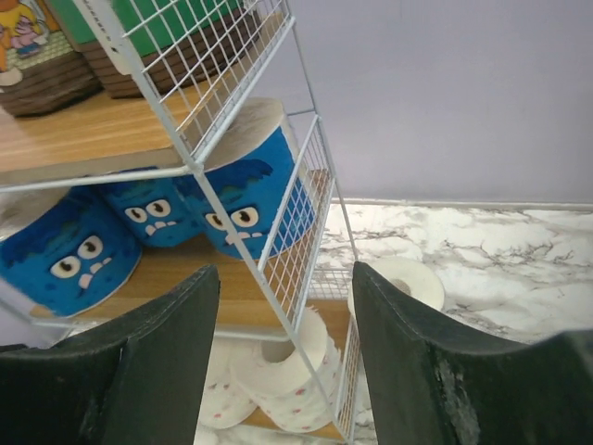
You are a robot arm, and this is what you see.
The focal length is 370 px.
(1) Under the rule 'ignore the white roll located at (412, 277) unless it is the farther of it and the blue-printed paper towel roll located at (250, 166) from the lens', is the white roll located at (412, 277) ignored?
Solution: no
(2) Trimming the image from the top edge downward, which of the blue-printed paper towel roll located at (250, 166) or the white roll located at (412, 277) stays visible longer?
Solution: the white roll
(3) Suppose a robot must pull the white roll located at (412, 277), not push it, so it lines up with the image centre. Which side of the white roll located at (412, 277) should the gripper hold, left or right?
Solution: left
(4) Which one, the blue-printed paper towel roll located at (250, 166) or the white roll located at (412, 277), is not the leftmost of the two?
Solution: the white roll
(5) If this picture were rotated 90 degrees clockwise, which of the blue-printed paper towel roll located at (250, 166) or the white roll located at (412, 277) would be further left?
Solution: the white roll
